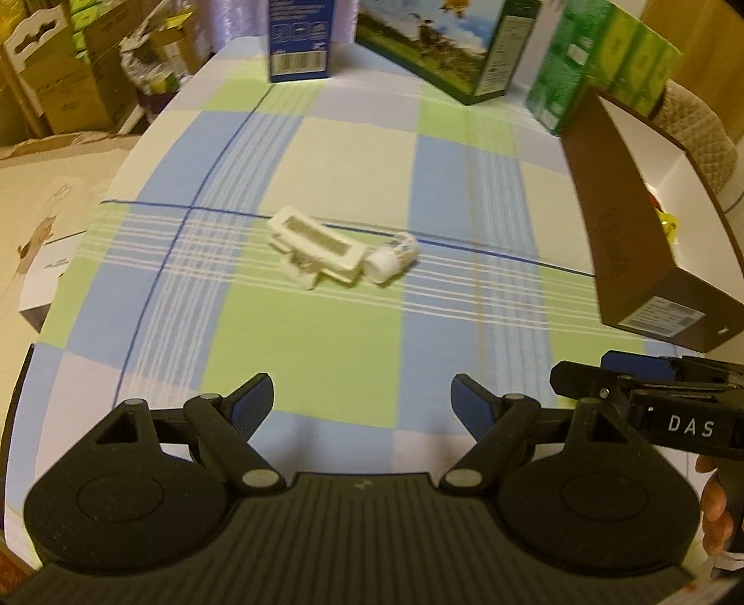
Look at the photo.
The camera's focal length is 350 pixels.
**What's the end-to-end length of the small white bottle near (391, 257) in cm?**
5.4 centimetres

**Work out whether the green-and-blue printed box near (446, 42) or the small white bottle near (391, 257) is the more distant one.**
The green-and-blue printed box

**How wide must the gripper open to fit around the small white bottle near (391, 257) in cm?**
2.9 centimetres

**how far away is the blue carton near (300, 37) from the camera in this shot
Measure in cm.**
37.8 centimetres

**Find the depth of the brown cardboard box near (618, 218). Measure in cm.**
30.2 centimetres

